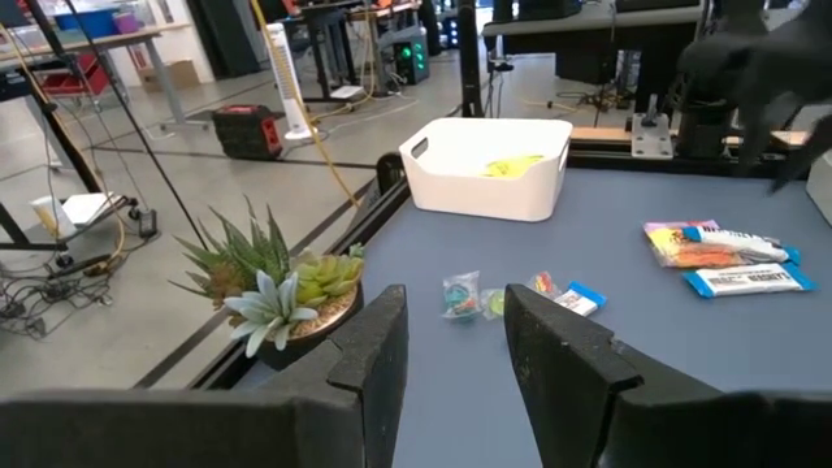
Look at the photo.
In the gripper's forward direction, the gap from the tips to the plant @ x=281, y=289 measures 6 inches.
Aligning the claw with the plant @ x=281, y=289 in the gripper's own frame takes 4 inches to the left and 3 inches down.
